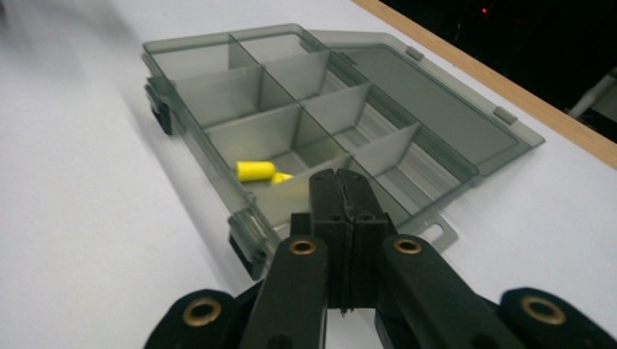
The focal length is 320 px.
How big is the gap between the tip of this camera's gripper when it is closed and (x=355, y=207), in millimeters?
28

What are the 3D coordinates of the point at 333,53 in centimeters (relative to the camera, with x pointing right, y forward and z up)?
(2.1, 25.0, 9.6)

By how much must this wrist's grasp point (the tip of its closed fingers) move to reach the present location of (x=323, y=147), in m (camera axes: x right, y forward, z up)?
(0.001, 0.081, 0.023)

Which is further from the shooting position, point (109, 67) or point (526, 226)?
point (109, 67)

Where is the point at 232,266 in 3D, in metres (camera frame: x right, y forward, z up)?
(-0.040, 0.165, -0.048)

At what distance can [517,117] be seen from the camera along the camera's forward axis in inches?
12.46

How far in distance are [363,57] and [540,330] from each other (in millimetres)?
327

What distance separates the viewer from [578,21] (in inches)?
57.14

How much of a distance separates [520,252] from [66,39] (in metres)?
0.392

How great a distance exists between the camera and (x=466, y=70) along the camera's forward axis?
414mm

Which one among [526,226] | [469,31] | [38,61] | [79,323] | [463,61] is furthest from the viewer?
[469,31]

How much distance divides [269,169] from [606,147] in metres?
0.382

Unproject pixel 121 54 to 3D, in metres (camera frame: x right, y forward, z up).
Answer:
(-0.162, 0.273, 0.105)

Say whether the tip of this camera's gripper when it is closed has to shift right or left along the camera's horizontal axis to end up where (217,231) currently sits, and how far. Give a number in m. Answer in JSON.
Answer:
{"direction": "left", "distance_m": 0.059}

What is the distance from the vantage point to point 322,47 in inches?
10.13

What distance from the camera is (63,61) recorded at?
25.2cm

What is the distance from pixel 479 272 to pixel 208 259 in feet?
0.517

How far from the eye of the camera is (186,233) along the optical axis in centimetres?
17.3

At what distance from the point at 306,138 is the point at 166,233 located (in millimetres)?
100

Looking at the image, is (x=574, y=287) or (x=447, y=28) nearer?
(x=574, y=287)

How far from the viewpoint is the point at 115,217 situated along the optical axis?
0.173 m

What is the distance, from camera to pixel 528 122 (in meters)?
0.314

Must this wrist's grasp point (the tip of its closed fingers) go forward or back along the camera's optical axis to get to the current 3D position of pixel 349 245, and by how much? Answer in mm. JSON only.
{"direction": "back", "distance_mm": 33}

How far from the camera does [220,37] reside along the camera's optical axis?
0.240 m

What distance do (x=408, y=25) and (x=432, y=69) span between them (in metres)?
0.179

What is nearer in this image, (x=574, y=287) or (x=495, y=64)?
(x=574, y=287)

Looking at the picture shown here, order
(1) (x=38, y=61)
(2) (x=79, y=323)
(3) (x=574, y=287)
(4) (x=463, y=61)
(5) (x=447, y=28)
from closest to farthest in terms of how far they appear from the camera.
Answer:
(2) (x=79, y=323)
(3) (x=574, y=287)
(1) (x=38, y=61)
(4) (x=463, y=61)
(5) (x=447, y=28)
